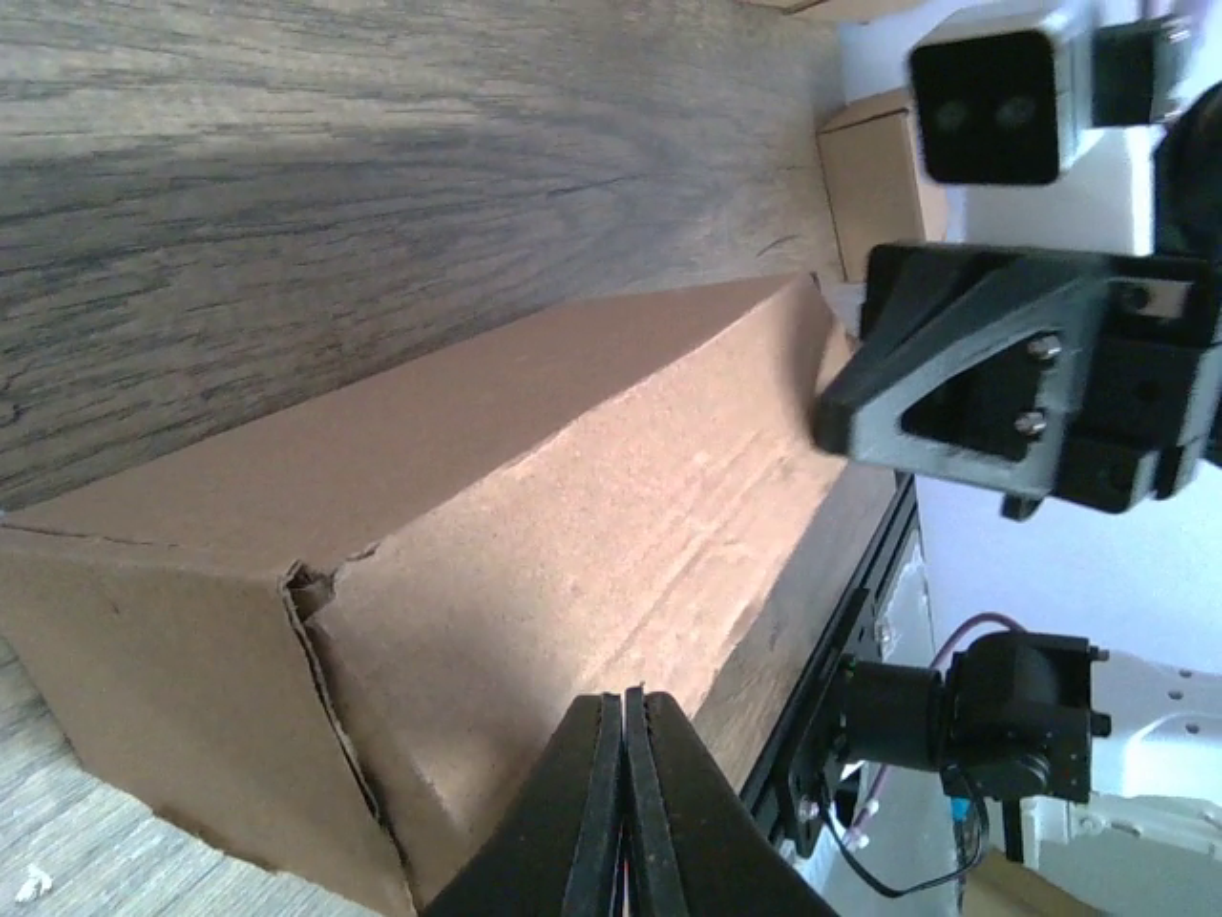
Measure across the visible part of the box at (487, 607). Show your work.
True size: about 17.7 cm
Edge pixels: (84, 761), (841, 473)
Size in the image = sqrt((841 - 84)^2 + (761 - 473)^2) = 810 px
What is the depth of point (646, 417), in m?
0.130
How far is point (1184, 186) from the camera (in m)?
0.227
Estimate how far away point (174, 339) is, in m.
0.155
